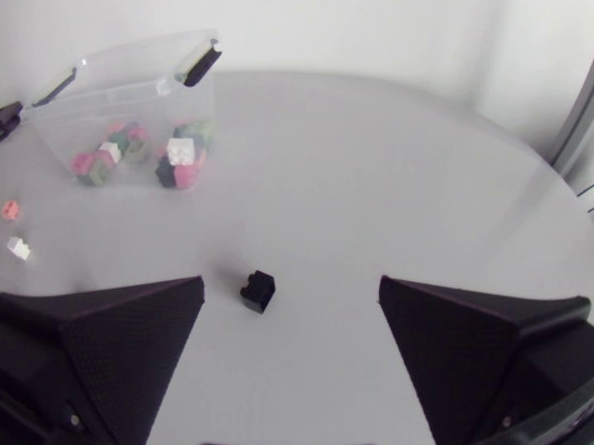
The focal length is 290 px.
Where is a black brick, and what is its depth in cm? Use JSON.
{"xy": [259, 290], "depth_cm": 26.4}
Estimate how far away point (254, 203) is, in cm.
36.4
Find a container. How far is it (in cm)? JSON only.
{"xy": [94, 75], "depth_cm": 36.9}
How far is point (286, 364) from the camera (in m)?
0.241
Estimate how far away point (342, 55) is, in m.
0.583
